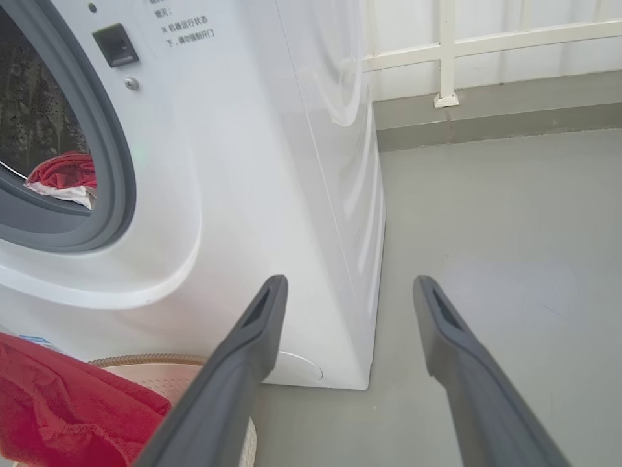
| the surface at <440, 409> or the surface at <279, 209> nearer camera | surface at <279, 209> |
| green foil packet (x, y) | Not in the image. |
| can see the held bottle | Nope. |
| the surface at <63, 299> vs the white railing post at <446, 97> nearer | surface at <63, 299> |
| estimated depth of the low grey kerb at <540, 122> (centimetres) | 75.0 |
